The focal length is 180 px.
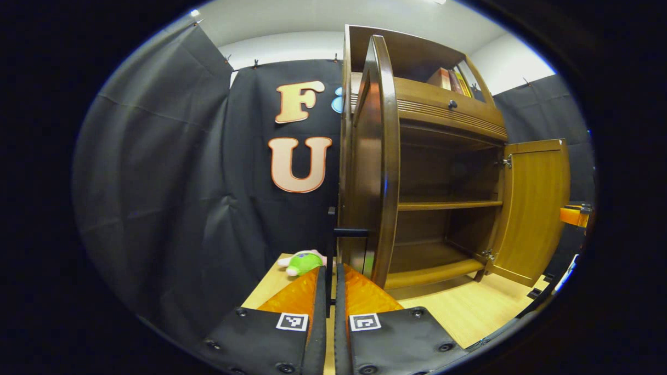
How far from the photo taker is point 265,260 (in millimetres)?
928

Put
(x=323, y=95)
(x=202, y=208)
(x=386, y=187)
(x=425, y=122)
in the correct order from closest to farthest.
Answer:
(x=386, y=187)
(x=425, y=122)
(x=202, y=208)
(x=323, y=95)

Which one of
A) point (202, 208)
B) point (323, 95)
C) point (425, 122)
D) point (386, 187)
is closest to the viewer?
point (386, 187)

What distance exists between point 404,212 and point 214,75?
1.317 m

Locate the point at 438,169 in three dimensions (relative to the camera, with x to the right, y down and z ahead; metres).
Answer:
(0.481, -0.092, 0.698)

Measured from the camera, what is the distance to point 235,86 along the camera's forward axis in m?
0.786

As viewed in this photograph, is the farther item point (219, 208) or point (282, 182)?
point (282, 182)

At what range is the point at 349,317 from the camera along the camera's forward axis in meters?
0.063

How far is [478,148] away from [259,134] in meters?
1.051

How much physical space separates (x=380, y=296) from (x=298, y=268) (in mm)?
611

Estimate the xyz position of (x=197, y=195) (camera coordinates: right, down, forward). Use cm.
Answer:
(-59.1, 4.2, 59.4)

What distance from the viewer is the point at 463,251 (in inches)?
22.88

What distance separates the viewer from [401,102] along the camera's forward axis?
0.362 meters

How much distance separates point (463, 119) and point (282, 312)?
1.878ft

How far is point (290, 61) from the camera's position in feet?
2.920

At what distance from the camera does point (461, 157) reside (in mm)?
640

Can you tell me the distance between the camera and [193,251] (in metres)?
0.525

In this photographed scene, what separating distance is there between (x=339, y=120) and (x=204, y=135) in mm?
686

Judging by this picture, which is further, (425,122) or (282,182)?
(282,182)

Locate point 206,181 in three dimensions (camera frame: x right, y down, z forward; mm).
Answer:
(-580, -33, 652)

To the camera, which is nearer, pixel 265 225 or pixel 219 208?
pixel 219 208

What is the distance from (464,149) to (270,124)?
38.00 inches

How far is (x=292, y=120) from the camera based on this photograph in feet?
2.793
